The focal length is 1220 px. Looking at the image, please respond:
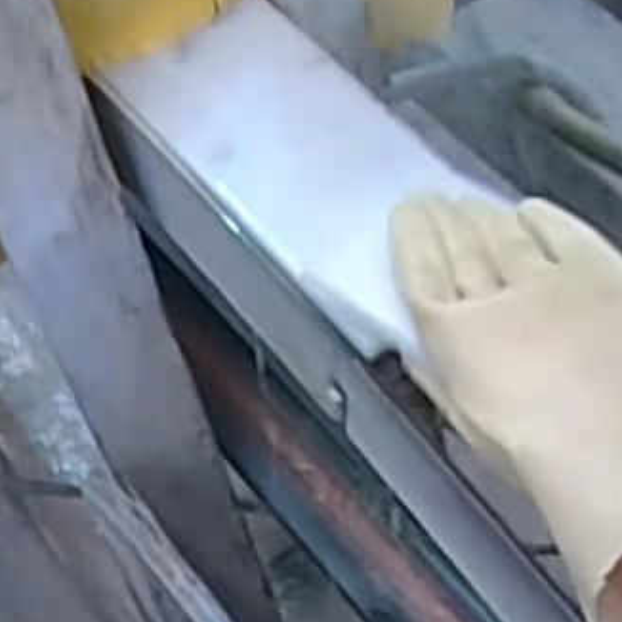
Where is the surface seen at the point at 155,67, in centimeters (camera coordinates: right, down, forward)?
(-8.2, -12.6, 64.7)

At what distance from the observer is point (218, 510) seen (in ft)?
2.623

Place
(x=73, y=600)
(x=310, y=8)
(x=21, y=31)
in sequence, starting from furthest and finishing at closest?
(x=73, y=600)
(x=310, y=8)
(x=21, y=31)

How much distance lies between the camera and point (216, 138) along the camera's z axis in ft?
2.006

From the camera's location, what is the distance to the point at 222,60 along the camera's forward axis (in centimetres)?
64.8

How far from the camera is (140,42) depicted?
64.7cm

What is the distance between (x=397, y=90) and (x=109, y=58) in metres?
0.976

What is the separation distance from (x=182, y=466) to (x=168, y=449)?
0.021 metres

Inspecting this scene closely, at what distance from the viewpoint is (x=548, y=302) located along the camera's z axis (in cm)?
45.6

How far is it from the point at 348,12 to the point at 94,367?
0.252 meters

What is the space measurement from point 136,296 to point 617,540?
0.345m

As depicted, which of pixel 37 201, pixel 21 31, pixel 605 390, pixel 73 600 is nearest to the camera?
pixel 605 390

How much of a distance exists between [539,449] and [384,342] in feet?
0.397

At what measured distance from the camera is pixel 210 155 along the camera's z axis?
0.603 meters

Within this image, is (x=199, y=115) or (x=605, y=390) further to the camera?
(x=199, y=115)

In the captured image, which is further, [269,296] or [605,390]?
[269,296]

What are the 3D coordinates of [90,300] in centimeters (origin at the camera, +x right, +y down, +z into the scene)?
(-12.0, -0.6, 66.1)

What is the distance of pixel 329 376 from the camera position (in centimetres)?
57.6

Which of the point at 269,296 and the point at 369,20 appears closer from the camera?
the point at 269,296

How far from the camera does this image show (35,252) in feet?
2.066

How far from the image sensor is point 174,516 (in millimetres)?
789

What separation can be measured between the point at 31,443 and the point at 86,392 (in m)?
0.770

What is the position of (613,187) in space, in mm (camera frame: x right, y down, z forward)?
(340, -137, 1418)
